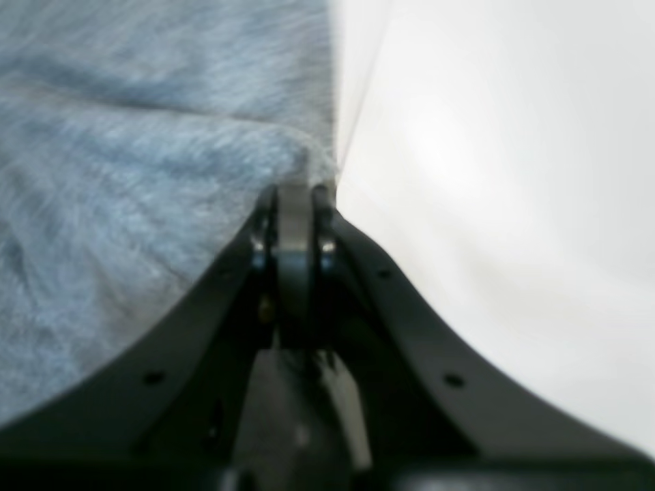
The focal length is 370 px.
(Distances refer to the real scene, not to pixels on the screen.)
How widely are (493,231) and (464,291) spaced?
0.028 meters

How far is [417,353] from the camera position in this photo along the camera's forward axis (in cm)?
6.4

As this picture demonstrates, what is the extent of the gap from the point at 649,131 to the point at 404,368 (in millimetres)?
167

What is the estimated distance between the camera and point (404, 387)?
0.063 meters

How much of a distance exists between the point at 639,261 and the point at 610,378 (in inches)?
1.91

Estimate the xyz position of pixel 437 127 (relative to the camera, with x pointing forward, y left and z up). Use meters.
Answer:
(0.161, -0.046, 0.050)

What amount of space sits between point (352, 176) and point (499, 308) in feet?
0.269

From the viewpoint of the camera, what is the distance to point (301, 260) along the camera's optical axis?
9.1 cm

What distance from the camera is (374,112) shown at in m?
0.162

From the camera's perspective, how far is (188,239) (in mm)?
143

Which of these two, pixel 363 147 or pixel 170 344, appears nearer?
pixel 170 344

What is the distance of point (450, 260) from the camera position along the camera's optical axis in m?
0.160

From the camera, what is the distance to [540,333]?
158mm

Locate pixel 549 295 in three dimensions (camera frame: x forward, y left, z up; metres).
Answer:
(0.159, -0.090, -0.021)

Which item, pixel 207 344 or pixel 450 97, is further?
pixel 450 97

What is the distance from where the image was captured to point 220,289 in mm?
78

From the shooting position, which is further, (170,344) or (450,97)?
(450,97)
